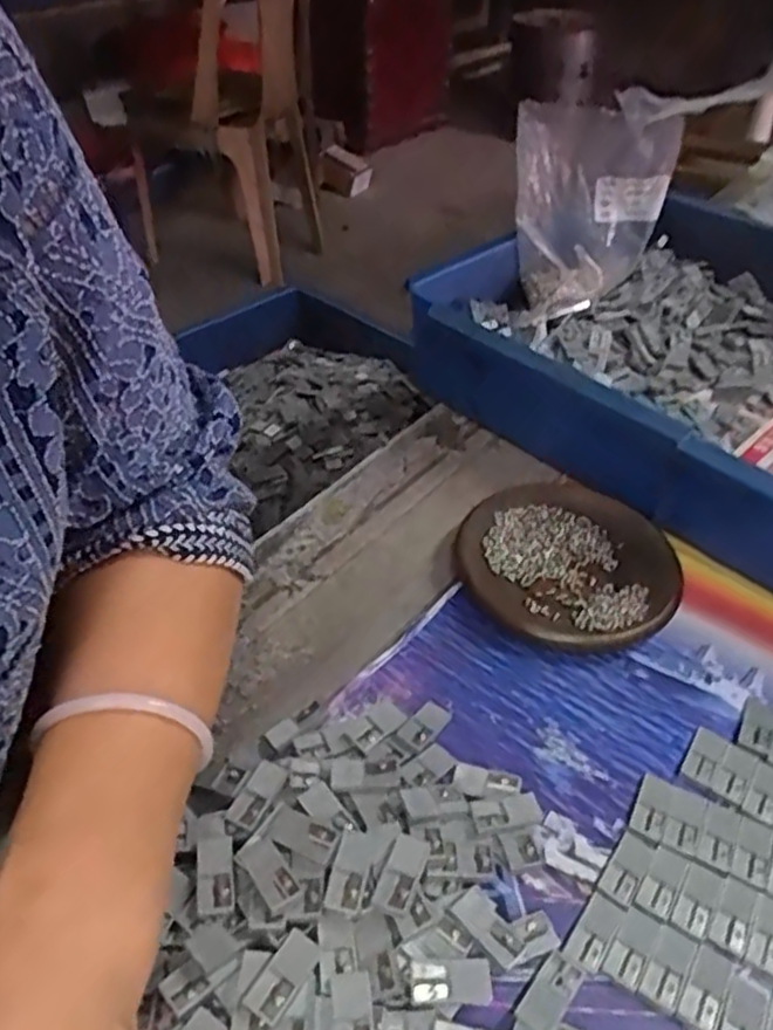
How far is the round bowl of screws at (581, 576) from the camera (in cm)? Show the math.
Edge pixels: (455, 565), (680, 565)
True size ≈ 12.0 cm
Size in pixels = 680 - 455 = 225 px
Focal length ≈ 790 px
Distance = focal length × true size / size in pixels = 790 × 12.0 / 225 = 42.1 cm
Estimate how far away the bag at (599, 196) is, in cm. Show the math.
Edge pixels: (557, 102), (557, 317)
True size ≈ 14.9 cm
Size in pixels = 317 - 102 = 215 px
Distance = focal length × true size / size in pixels = 790 × 14.9 / 215 = 54.7 cm
